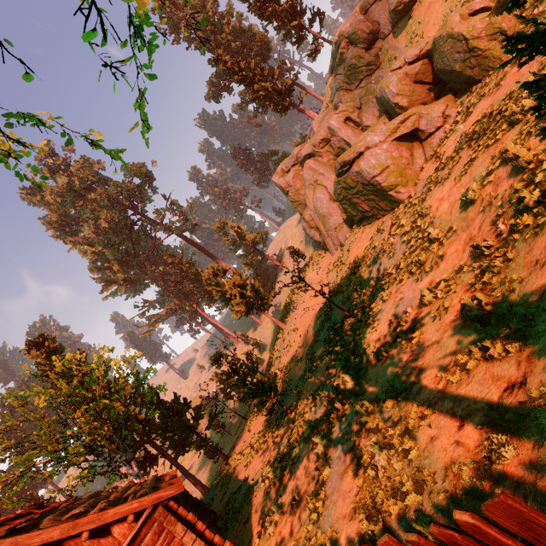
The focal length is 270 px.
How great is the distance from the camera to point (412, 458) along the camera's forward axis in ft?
18.7

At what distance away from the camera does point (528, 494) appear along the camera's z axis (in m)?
3.54

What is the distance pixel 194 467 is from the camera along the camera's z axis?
40.1m

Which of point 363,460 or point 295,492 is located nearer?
point 363,460

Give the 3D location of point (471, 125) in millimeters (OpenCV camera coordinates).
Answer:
(9888, -7336, 13609)

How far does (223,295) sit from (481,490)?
28.9 metres

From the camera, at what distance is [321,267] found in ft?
102

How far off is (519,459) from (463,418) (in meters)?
1.40

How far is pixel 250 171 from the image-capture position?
6681 cm

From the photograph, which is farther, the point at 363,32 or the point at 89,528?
the point at 363,32

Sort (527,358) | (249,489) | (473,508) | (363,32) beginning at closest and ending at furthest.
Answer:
1. (473,508)
2. (527,358)
3. (249,489)
4. (363,32)

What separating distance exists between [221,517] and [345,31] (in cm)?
3833

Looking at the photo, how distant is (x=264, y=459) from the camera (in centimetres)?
1441

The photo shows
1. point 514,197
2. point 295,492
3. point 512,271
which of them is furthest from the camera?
point 295,492

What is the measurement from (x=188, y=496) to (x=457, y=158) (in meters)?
22.1

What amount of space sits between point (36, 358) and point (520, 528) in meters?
37.3

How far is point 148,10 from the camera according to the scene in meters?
4.84

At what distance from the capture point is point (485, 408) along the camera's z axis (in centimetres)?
505

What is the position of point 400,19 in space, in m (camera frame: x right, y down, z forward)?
(10.67, -21.24, 22.84)

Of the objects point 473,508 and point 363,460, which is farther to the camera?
point 363,460

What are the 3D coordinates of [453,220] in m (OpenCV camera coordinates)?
(7.04, -2.05, 10.66)

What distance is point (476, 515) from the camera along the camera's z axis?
8.32 ft

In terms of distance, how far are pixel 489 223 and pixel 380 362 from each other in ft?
18.9
